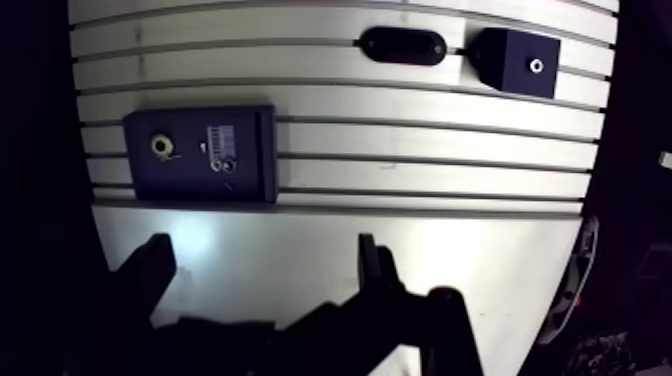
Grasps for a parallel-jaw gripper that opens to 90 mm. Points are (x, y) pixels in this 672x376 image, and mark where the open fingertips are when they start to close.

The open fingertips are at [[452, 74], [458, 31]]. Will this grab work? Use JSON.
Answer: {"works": false, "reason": "misses"}

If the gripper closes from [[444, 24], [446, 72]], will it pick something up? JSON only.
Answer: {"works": false, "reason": "slips"}

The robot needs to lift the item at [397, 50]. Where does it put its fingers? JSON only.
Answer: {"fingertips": [[402, 70], [405, 19]]}

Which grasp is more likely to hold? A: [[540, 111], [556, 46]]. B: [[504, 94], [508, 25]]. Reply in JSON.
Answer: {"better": "B", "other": "slips"}

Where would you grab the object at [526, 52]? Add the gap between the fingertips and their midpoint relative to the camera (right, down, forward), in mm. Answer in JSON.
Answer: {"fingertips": [[516, 97], [525, 28]], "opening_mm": 86, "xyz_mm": [226, -161, 397]}

